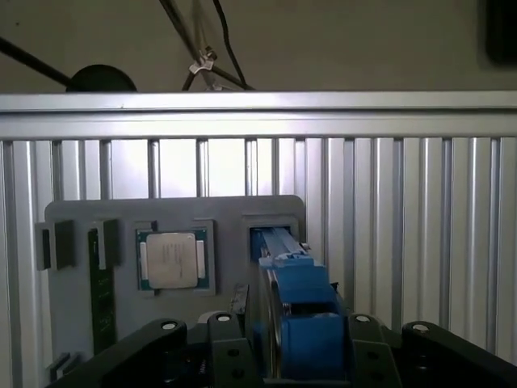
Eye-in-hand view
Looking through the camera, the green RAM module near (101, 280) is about 23.6 centimeters away.
